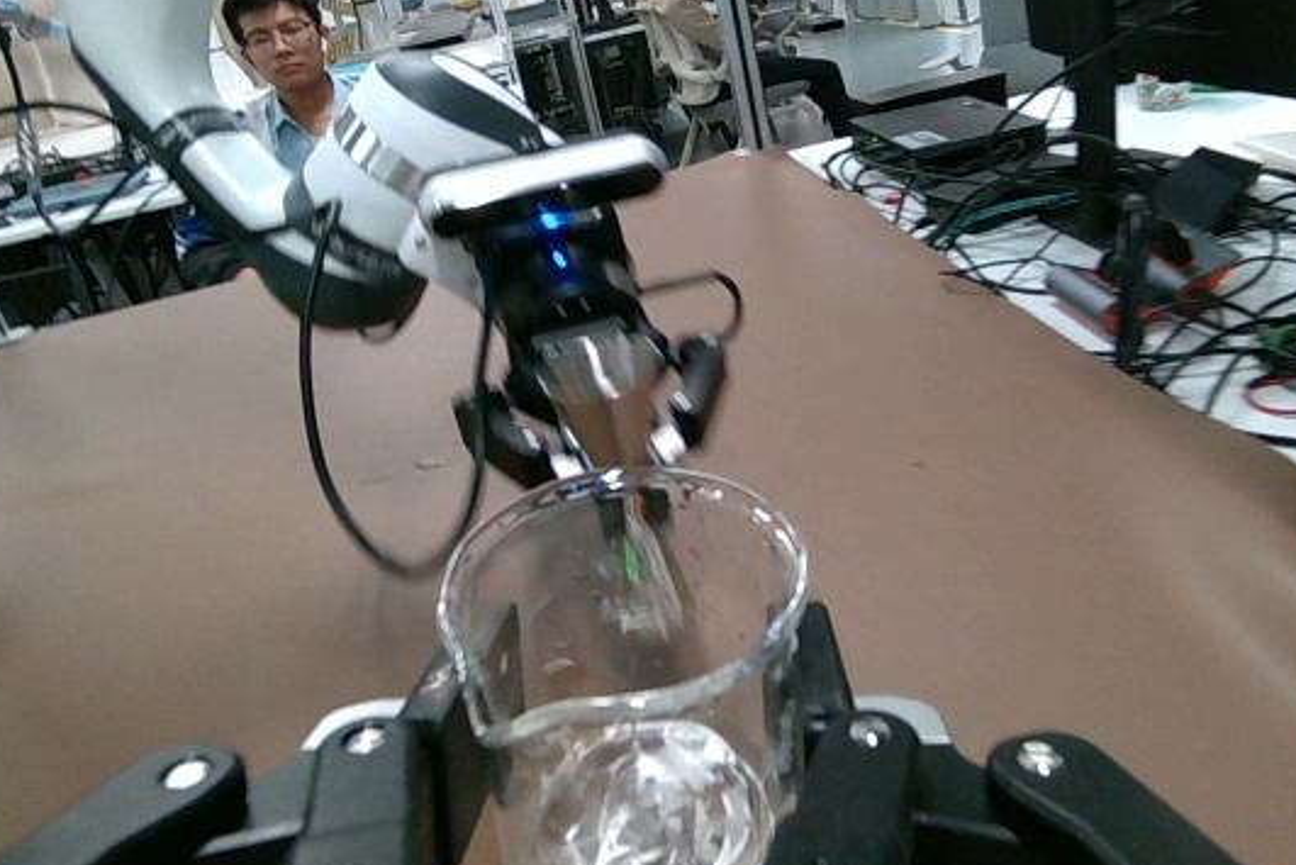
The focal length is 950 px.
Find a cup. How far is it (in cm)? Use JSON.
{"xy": [619, 612], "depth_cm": 17.5}
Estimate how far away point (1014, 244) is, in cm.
96.3
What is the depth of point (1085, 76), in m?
0.893
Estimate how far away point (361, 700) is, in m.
0.529
